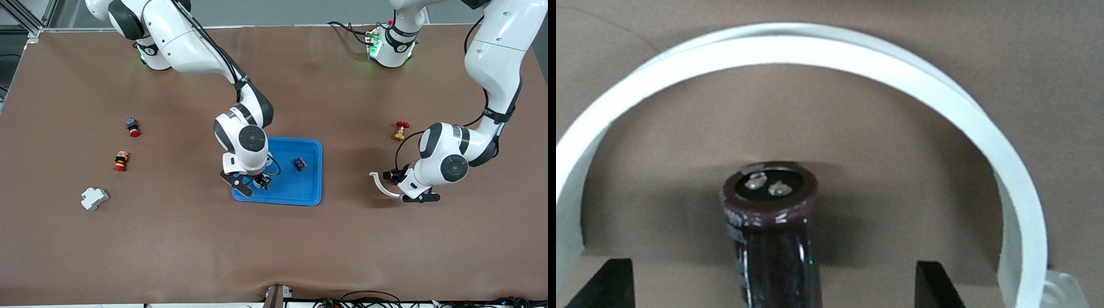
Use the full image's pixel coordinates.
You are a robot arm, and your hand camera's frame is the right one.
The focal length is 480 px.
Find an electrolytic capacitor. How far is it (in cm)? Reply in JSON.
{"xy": [776, 280], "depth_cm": 14.5}
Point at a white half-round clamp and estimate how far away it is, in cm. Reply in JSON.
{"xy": [776, 59], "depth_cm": 12.3}
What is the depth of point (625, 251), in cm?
17.4
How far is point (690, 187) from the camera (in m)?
0.164
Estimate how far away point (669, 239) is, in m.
0.172
